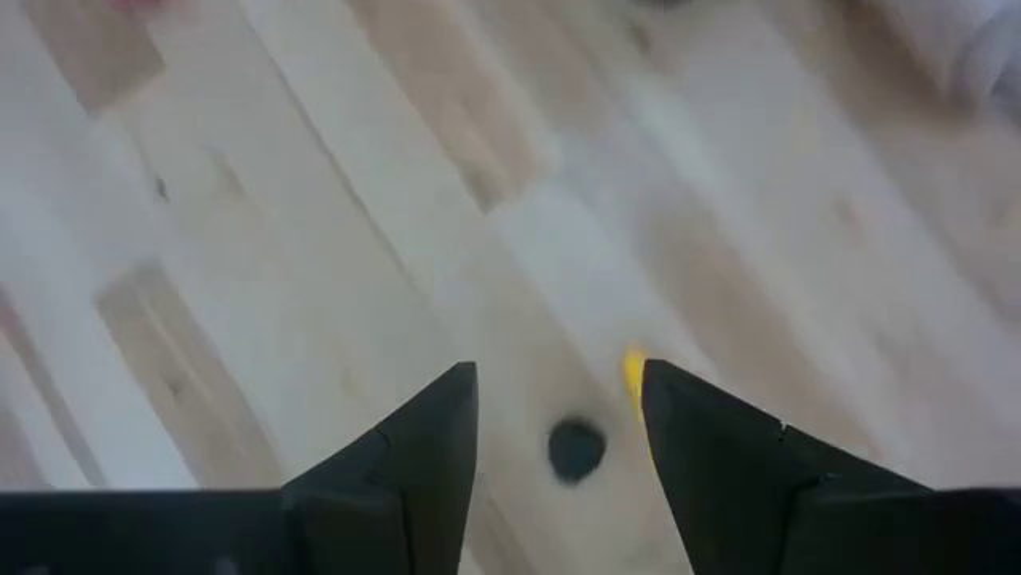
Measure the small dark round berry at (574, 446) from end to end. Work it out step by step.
Actual size ≈ 2.8 cm
Edges: (555, 477), (590, 423)
Size in pixels = √((590 - 555)² + (477 - 423)²) = 64 px
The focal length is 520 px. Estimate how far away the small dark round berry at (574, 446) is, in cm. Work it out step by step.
Depth = focal length · actual size / size in pixels = 520 · 2.8 / 64 = 22.8 cm
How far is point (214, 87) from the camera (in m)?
0.244
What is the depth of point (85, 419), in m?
0.239
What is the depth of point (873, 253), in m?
0.221
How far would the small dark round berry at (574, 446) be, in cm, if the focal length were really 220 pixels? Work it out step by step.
Depth = focal length · actual size / size in pixels = 220 · 2.8 / 64 = 9.6 cm
